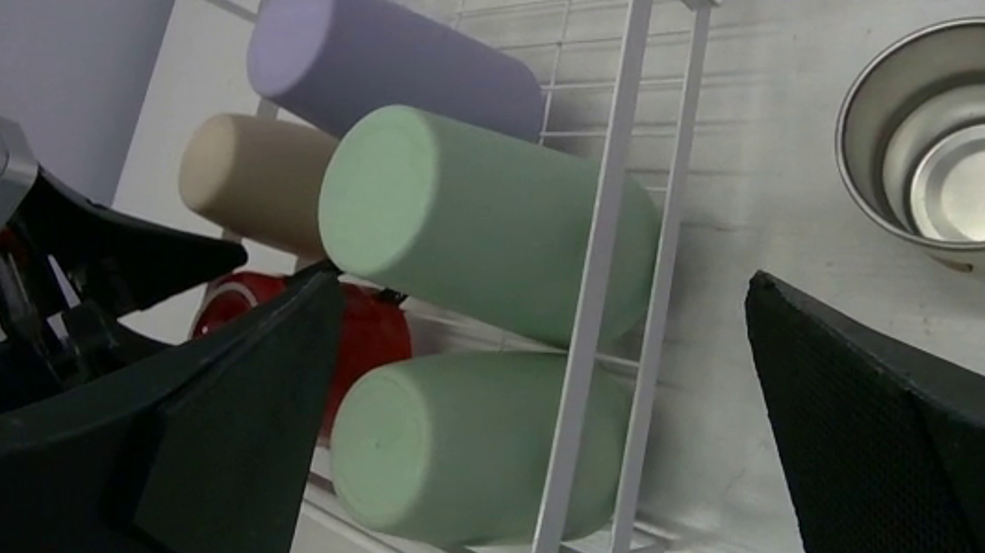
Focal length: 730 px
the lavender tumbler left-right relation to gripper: Left
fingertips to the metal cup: 229 millimeters
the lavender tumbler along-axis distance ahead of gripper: 143 millimeters
